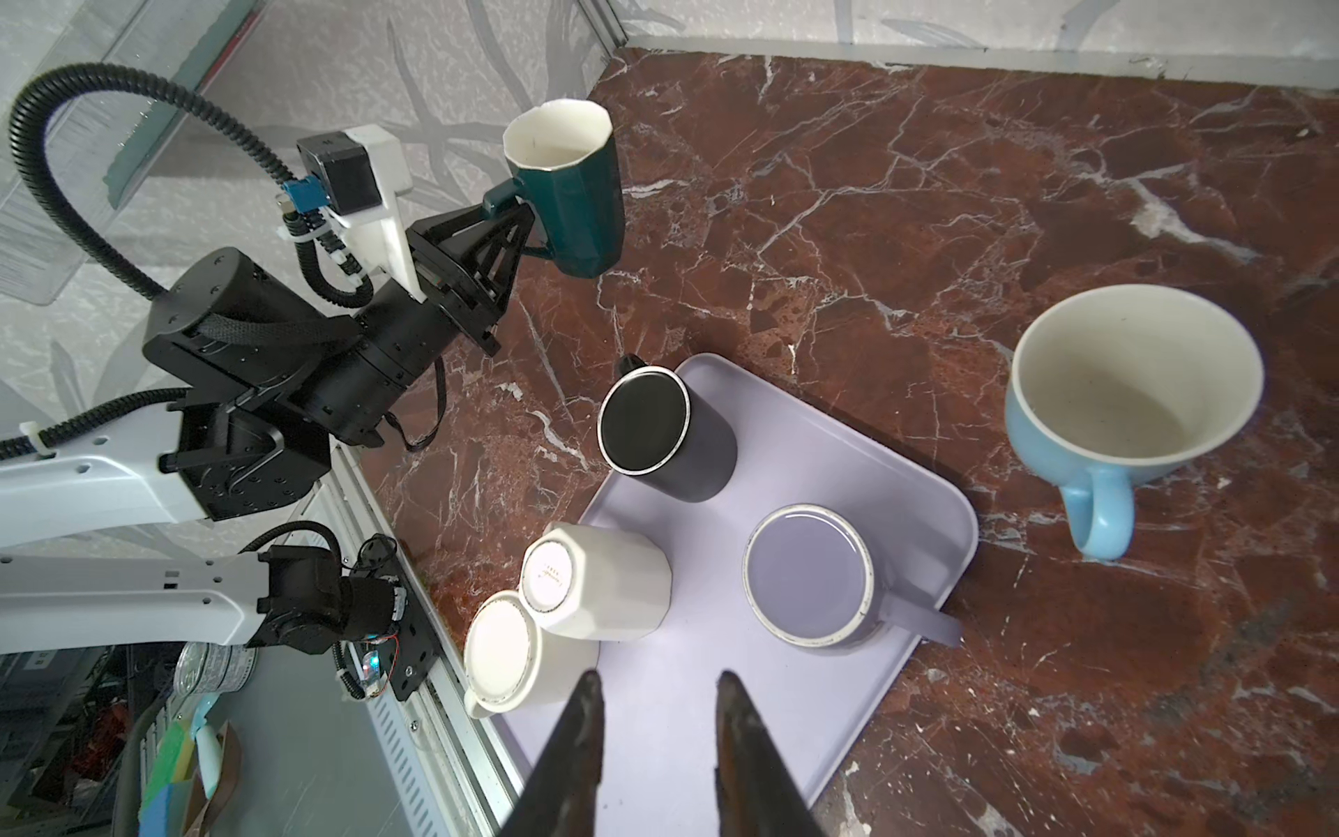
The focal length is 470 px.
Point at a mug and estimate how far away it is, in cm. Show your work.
Location: (579, 231)
Endpoints: (491, 188), (621, 188)
Size in pixels = 621 − 491 = 130 px
True size ≈ 9.7 cm
Distance = focal length × true size / size in pixels = 470 × 9.7 / 130 = 35.1 cm
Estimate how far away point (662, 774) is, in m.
0.357
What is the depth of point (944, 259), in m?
0.373
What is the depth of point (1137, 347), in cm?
23.5
